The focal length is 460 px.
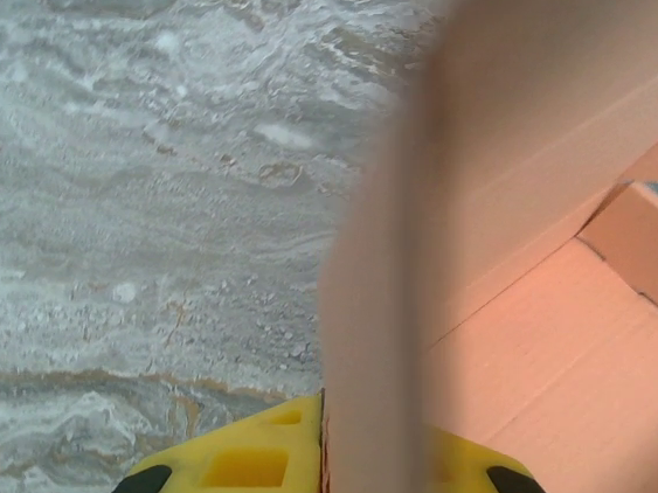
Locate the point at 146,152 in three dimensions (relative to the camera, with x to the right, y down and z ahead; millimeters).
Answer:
(-98, -50, 244)

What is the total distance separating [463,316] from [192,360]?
0.113 meters

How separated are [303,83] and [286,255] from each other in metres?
0.115

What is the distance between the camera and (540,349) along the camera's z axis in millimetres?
187

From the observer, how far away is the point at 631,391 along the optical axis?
180mm

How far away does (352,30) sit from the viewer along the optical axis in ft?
0.963

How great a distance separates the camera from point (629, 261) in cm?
19.5

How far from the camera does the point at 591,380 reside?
18.2 cm

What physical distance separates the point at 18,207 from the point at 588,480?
27.8 cm

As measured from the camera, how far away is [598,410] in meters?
0.177

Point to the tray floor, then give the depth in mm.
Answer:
(574, 366), 185 mm

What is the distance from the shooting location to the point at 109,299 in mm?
202

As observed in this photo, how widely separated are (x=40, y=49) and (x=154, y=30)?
7.2 centimetres

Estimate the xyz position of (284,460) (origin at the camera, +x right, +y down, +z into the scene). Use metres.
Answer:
(-0.007, 0.032, 0.068)

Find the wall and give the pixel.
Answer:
(387, 319)

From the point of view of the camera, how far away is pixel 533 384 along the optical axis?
0.595 ft

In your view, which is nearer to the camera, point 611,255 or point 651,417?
point 651,417

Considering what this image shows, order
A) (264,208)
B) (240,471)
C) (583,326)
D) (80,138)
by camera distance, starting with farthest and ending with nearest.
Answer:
(80,138) → (264,208) → (583,326) → (240,471)

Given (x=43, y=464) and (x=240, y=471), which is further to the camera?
(x=43, y=464)
